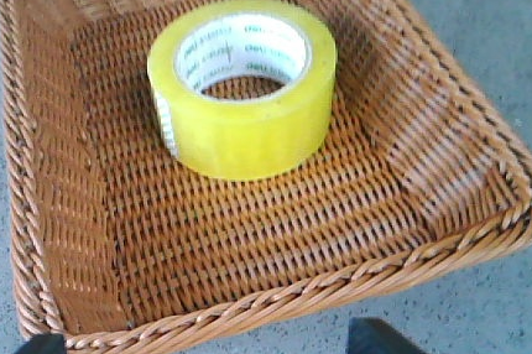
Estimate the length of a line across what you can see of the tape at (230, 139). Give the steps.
Actual size ≈ 10.1 cm
Edges: (152, 89), (332, 89)
Apparent size = 332 - 152 = 180 px
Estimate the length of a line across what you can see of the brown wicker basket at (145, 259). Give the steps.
Actual size ≈ 24.9 cm
Edges: (8, 158), (509, 127)
Apparent size = √((509 - 8)² + (158 - 127)²) = 502 px
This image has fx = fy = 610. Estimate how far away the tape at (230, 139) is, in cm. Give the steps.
Depth = focal length · actual size / apparent size = 610 · 10.1 / 180 = 34.2 cm
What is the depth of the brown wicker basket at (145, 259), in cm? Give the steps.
Depth = focal length · actual size / apparent size = 610 · 24.9 / 502 = 30.3 cm
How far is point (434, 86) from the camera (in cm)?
32.9
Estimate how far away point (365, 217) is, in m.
0.338
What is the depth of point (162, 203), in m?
0.355
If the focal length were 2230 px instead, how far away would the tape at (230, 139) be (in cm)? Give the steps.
Depth = focal length · actual size / apparent size = 2230 · 10.1 / 180 = 125.1 cm
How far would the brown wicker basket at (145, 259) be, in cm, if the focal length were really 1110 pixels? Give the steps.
Depth = focal length · actual size / apparent size = 1110 · 24.9 / 502 = 55.1 cm
